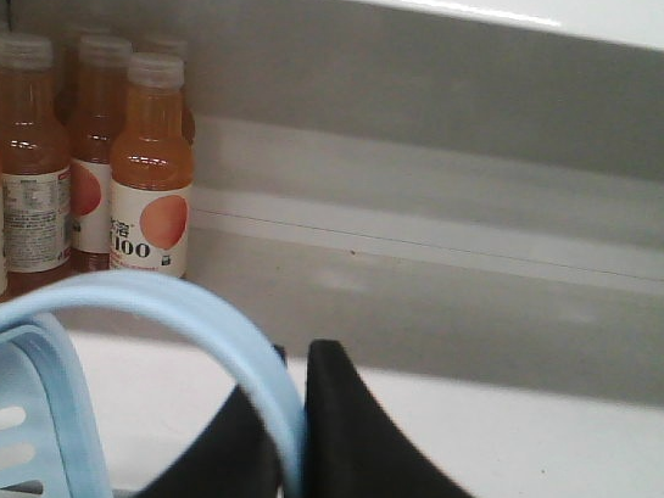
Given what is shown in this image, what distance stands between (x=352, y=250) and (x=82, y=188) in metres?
0.282

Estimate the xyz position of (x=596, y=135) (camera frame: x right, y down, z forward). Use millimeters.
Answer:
(262, -113, 612)

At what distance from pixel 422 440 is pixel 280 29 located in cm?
37.9

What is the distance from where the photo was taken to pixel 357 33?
1.830 ft

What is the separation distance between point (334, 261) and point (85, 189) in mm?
246

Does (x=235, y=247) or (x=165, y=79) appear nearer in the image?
(x=165, y=79)

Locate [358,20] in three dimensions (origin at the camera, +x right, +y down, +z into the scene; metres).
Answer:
(0.025, -0.211, 0.552)

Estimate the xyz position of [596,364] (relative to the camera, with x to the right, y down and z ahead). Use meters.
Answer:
(0.231, 0.102, 0.546)

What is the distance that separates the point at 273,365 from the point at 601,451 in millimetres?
414

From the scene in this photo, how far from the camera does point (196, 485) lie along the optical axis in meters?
0.068

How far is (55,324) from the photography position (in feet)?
0.626

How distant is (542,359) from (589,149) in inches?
8.92

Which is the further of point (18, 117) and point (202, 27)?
point (202, 27)

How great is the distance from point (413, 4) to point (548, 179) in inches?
17.96

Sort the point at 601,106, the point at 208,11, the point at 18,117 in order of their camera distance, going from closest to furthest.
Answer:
the point at 18,117 → the point at 208,11 → the point at 601,106

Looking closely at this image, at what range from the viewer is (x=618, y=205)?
0.647m

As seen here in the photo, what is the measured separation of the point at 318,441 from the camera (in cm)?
9.0

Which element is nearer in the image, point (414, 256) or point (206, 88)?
point (206, 88)

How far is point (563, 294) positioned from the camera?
0.652 meters

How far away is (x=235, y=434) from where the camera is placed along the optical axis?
8.1 cm

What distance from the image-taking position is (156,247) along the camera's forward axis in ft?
1.514

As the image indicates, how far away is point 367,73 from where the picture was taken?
57.6 cm

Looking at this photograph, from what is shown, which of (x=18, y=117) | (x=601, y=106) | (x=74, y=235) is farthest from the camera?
(x=601, y=106)
